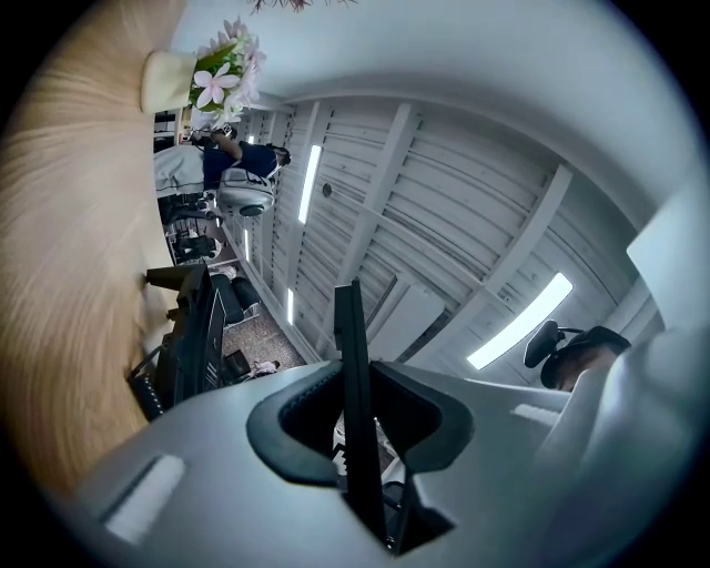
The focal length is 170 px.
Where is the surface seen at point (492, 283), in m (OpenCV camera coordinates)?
(1.378, 0.011, 1.415)

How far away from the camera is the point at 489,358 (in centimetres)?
132.2

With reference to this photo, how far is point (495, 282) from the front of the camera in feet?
4.561

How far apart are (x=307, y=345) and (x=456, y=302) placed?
3884mm

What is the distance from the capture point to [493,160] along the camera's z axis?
123.1 centimetres

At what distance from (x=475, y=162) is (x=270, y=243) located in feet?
17.075

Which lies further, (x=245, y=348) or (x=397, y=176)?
(x=245, y=348)

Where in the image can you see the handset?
[352,322]

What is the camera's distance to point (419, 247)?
2.094 m

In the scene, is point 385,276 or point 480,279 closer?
point 480,279

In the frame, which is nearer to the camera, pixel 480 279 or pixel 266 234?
pixel 480 279

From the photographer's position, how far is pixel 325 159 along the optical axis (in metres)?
2.657

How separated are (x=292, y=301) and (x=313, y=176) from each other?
277.2 centimetres

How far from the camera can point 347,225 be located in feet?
9.129

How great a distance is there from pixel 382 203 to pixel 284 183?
116.21 inches

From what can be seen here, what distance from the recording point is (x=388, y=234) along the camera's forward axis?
2337mm

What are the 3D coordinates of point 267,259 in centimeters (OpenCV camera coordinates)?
(-282.1, -75.4, 502.6)

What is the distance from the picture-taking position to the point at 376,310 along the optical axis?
2.509 metres
